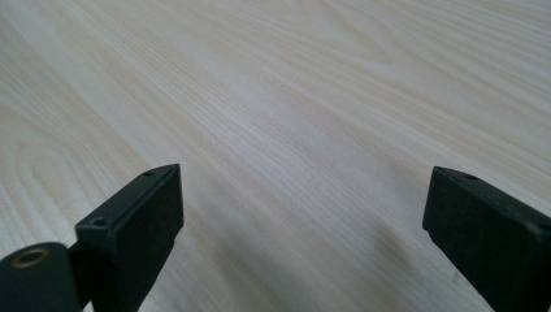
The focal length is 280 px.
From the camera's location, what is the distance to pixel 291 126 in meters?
0.140

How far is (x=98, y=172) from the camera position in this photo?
0.133 meters

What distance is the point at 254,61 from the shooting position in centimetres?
16.2

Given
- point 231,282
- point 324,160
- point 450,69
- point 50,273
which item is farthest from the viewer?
point 450,69

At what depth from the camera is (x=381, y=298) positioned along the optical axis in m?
0.103

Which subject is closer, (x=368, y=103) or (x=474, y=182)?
(x=474, y=182)

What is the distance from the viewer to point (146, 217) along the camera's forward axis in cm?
7.0

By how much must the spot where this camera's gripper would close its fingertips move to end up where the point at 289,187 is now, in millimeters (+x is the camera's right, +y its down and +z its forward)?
(-2, 6, 13)

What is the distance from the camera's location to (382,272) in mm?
107

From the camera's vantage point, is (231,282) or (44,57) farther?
(44,57)

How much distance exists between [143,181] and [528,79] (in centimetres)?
18.9

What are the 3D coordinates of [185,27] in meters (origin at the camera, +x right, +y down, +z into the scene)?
(-0.057, -0.082, 0.178)

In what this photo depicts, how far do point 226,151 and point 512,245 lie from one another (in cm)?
10.8

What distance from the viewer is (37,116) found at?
15.1 cm

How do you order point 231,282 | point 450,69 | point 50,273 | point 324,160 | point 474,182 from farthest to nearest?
point 450,69, point 324,160, point 231,282, point 474,182, point 50,273

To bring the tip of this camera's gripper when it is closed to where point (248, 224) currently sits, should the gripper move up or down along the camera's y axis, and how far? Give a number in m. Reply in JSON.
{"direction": "down", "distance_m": 0.020}

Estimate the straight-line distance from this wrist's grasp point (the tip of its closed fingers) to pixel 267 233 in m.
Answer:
0.027

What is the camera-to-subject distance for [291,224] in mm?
118

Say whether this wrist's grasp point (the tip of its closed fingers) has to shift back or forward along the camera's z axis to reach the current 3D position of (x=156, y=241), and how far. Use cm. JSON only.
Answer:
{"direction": "back", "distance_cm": 3.7}

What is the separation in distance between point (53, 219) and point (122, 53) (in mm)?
102

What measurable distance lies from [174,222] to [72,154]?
8.9 cm

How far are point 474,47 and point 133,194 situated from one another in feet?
0.618

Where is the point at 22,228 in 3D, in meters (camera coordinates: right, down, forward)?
(-0.110, 0.031, 0.122)

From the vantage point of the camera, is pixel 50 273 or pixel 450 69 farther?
pixel 450 69

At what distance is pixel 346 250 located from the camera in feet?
0.367

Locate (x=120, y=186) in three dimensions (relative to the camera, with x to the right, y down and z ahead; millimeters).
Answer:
(-71, 14, 129)

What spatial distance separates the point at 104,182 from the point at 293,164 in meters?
0.088
